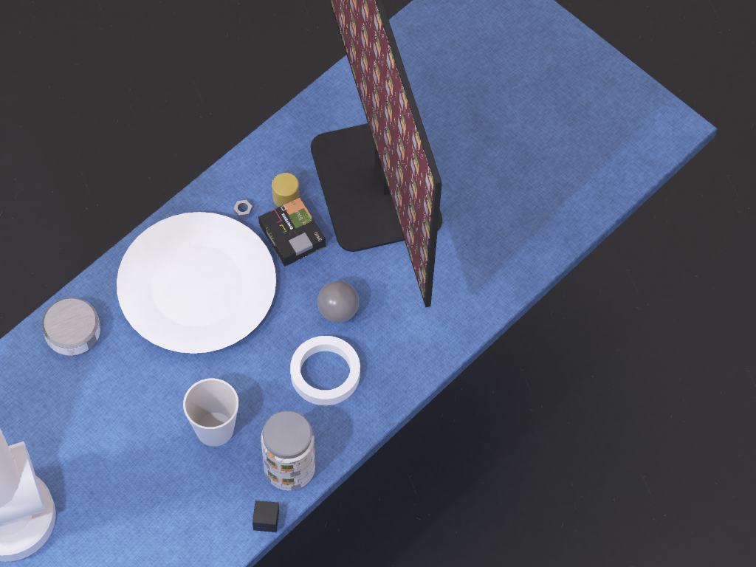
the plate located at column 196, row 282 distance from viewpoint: 2.87m.
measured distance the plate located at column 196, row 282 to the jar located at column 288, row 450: 0.39m.
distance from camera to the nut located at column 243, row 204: 2.93m.
